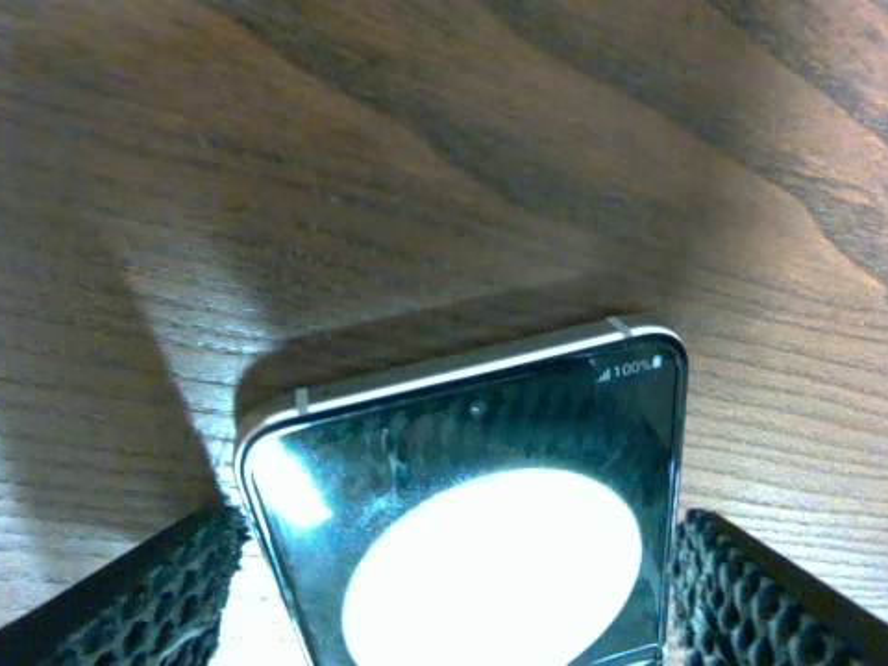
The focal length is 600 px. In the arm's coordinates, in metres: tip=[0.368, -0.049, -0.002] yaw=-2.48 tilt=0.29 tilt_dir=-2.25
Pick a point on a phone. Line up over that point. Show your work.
Phone: pixel (459, 481)
Going straight down, the gripper lands at: (442, 533)
Error right in the picture ≈ 0.003 m
Error up in the picture ≈ 0.010 m
Picture right, in the arm's axes = (cos(yaw), sin(yaw)) = (cos(-2.48), sin(-2.48)) = (-0.789, -0.614)
Picture up, in the arm's axes = (-sin(yaw), cos(yaw)) = (0.614, -0.789)
Move = error right · picture right + error up · picture up = 0.003 · (-0.789, -0.614) + 0.010 · (0.614, -0.789) = (0.004, -0.010) m
Target = tip + move = (0.368, -0.049) + (0.004, -0.010) = (0.372, -0.059) m
Length of the move = √(0.004² + (-0.010)²) = 0.011 m
Lined up already (within 0.02 m)? 0.011 < 0.02, so yes
